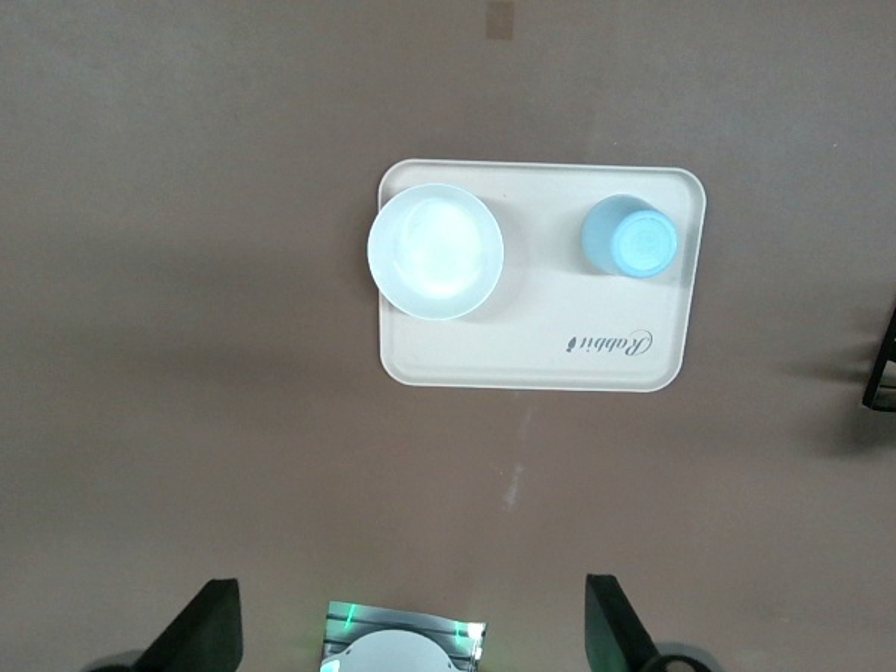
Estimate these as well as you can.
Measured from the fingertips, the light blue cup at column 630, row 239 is 39 cm away.
